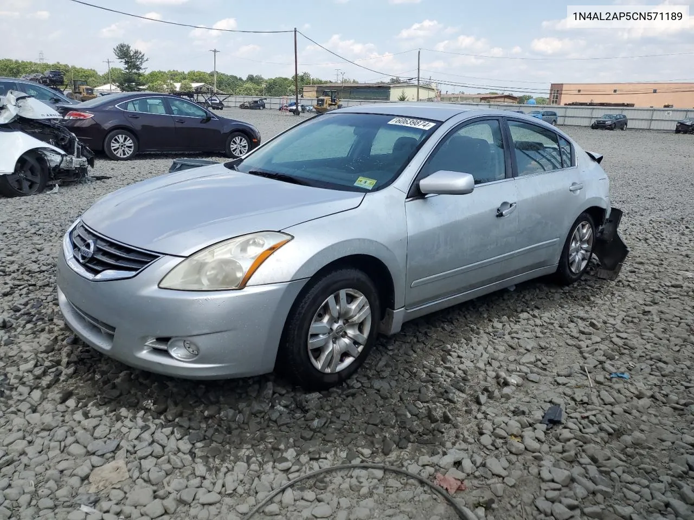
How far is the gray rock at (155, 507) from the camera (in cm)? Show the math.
Opposite edges: (143, 513), (163, 505)
Physical size ≈ 9.0 cm
Apparent size = √((163 − 143)² + (513 − 505)²) = 22 px
Focal length ≈ 580 px
Depth = focal length × physical size / apparent size = 580 × 9.0 / 22 = 237.3 cm
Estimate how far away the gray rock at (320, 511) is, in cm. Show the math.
Opposite edges: (311, 511), (332, 511)
Physical size ≈ 8.8 cm
Apparent size = 332 − 311 = 21 px
Depth = focal length × physical size / apparent size = 580 × 8.8 / 21 = 243.0 cm
